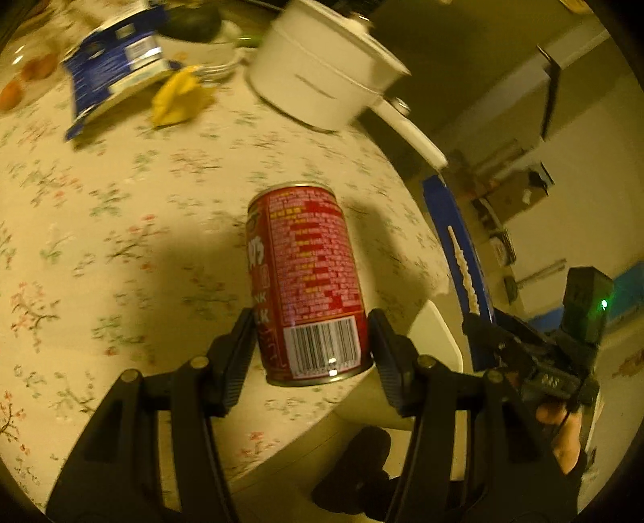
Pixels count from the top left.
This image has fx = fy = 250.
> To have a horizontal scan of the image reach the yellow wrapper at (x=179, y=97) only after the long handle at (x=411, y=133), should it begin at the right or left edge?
right
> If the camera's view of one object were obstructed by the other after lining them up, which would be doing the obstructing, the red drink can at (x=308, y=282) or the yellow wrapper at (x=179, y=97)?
the red drink can
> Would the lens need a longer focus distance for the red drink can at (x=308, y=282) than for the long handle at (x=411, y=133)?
no
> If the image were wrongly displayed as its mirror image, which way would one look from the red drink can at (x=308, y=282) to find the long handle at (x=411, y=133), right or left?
left
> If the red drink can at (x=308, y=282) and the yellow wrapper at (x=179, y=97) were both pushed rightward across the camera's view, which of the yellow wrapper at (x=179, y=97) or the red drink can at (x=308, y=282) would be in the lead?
the red drink can
